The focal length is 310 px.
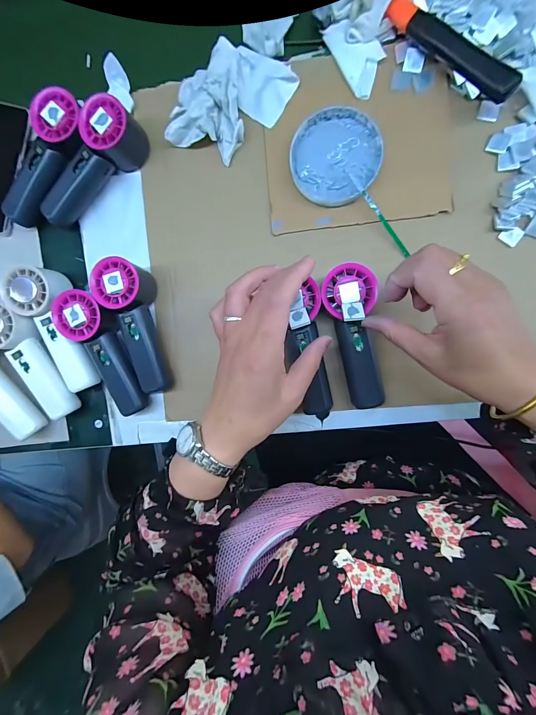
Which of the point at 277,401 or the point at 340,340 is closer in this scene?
the point at 277,401

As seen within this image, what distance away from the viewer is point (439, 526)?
22.4 cm

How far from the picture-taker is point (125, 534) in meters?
0.289

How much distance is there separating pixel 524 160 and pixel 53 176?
0.535 metres

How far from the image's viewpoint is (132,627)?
9.17 inches

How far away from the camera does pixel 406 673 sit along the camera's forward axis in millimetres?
150

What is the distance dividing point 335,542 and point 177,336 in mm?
286

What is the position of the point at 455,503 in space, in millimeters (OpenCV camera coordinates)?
(146, 114, 240)

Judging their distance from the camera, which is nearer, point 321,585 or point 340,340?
point 321,585

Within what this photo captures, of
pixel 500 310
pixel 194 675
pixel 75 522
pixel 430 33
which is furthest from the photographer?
pixel 75 522

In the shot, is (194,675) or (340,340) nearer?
(194,675)

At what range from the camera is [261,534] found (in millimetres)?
338

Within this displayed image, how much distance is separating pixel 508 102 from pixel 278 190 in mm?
266

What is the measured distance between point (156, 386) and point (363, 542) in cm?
26.8

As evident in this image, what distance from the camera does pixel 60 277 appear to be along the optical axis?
37.8 centimetres

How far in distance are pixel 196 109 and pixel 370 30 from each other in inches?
8.29

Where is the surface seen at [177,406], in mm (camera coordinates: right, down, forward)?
(-115, 62, 389)

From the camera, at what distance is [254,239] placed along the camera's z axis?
376mm

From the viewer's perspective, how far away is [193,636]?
23.4 centimetres

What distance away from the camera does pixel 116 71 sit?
365 mm

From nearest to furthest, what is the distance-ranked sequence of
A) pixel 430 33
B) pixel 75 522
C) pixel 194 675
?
pixel 194 675, pixel 430 33, pixel 75 522

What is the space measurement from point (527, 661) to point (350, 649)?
85 mm

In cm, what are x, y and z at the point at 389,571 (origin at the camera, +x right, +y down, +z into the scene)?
(8.1, 14.2, 20.4)
